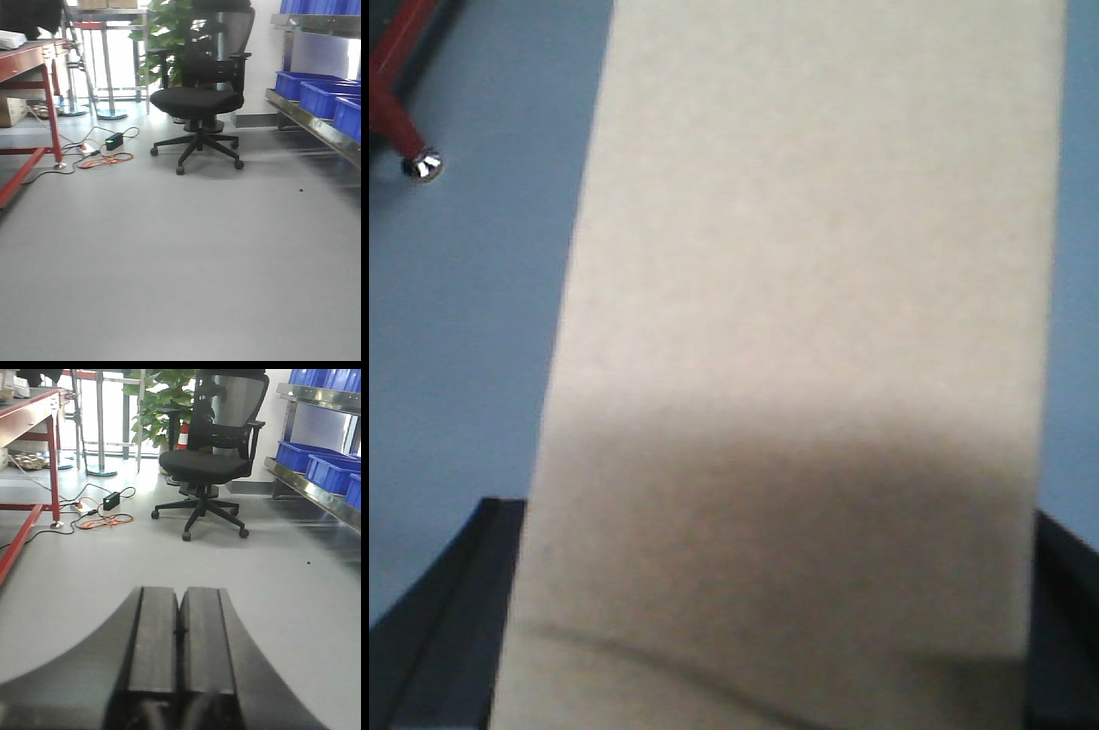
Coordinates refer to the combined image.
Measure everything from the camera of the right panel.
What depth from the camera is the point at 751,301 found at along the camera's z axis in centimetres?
9.0

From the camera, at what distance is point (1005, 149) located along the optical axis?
8.9 cm

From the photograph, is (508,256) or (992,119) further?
(508,256)

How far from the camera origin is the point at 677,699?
0.086 m

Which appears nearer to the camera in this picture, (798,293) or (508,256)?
(798,293)

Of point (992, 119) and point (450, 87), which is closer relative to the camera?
point (992, 119)

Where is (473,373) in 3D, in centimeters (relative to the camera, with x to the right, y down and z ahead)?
(-36.4, 1.1, 105.7)

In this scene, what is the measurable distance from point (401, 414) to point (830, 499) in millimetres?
1067

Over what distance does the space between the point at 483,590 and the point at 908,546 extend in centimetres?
5.3

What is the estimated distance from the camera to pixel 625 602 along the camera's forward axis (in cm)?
8.7

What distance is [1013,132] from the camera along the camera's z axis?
0.294ft

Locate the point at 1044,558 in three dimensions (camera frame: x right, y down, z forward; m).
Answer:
(0.041, 0.025, 0.100)

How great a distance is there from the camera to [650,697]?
0.086 m

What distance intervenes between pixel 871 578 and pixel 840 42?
65 mm

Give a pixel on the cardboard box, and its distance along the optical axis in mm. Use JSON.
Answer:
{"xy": [814, 304], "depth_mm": 89}

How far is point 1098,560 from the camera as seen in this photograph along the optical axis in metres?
0.098

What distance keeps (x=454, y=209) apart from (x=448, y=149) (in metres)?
0.113

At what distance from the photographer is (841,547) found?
0.279 ft
